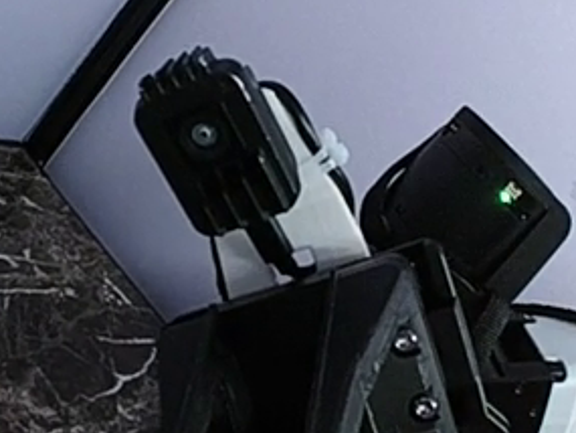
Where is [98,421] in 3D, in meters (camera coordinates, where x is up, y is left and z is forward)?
(-0.167, 0.150, 0.531)

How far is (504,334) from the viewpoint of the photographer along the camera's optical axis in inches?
13.30

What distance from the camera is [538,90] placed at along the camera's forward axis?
2.180 feet

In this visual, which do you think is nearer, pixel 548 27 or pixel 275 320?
pixel 275 320

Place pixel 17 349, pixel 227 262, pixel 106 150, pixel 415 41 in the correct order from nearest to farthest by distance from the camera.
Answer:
pixel 227 262, pixel 17 349, pixel 415 41, pixel 106 150

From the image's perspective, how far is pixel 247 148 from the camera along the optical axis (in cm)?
20.3

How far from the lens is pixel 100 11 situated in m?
0.770

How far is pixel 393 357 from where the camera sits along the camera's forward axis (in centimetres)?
19.5

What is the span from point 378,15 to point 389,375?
58.8 centimetres

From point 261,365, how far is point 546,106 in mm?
543

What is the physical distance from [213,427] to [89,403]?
14.76 inches

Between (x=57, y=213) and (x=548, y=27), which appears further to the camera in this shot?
(x=57, y=213)

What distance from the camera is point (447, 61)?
69.5cm

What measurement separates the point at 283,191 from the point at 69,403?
1.271 feet

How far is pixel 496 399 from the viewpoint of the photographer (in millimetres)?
296

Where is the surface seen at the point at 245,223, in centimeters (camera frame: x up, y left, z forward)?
(-0.2, 1.3, 21.6)

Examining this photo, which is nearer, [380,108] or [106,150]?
[380,108]

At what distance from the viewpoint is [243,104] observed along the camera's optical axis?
0.646 ft

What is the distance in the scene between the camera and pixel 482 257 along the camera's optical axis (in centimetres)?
27.7

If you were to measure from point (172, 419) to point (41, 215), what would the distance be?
584 millimetres

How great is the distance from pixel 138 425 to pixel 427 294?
411 mm

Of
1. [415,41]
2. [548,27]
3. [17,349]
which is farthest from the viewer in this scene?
[415,41]

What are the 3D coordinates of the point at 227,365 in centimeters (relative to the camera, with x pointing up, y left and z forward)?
(-4.5, 1.8, 20.8)
